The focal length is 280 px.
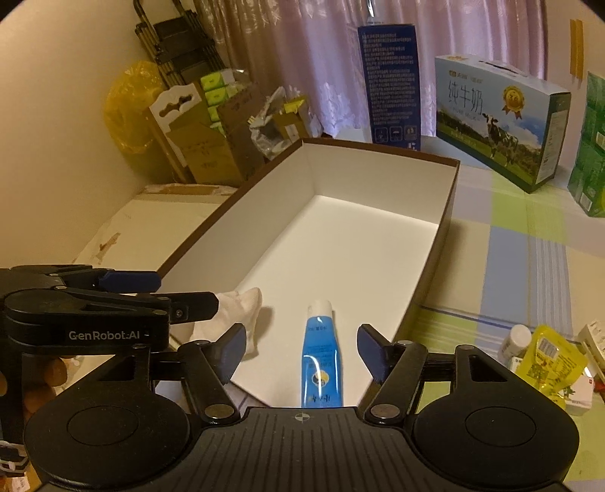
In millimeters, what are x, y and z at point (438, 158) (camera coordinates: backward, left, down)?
(-318, -177, -131)

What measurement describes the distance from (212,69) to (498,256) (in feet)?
6.212

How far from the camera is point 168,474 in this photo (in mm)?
35

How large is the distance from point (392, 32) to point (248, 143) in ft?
3.038

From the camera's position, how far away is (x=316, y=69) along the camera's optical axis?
1.309 m

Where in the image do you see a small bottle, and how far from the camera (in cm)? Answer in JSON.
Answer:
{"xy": [514, 341], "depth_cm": 21.5}

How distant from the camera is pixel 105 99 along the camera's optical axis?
1019 mm

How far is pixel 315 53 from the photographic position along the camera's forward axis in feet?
4.057

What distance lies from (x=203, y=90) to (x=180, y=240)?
817 mm

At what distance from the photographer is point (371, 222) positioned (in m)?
0.428

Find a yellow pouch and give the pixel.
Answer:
[548,358]

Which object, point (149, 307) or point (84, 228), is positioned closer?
point (149, 307)

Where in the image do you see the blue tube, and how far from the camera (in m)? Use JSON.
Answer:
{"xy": [320, 352], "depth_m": 0.291}

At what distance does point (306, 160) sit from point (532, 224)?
1.304 feet

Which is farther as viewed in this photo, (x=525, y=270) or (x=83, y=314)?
(x=525, y=270)

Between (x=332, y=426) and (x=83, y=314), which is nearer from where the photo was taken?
(x=332, y=426)

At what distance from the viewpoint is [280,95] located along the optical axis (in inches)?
40.90

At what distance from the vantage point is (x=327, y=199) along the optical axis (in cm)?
48.5

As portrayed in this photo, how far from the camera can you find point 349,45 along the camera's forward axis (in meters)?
1.131

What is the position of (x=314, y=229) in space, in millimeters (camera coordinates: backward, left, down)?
(-444, -20, -47)
